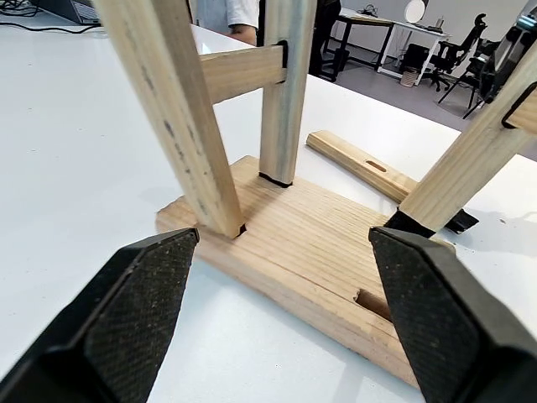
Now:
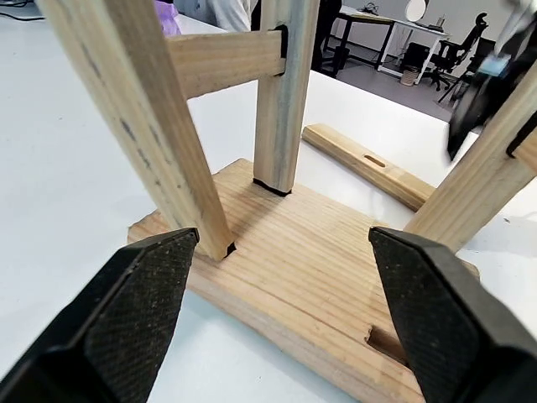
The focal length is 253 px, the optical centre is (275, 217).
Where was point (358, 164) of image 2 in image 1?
[360, 169]
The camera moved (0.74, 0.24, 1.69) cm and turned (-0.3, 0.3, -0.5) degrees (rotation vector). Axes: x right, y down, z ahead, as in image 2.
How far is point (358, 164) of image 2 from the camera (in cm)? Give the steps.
In image 1: (360, 169)
Lens distortion: small
Corrected for the turn = (360, 169) rotated by (0.3, -0.3, 0.5) degrees = (359, 168)
Shift in y = 168 - 164 = 4 px, too small to triangulate
Depth: about 32.6 cm
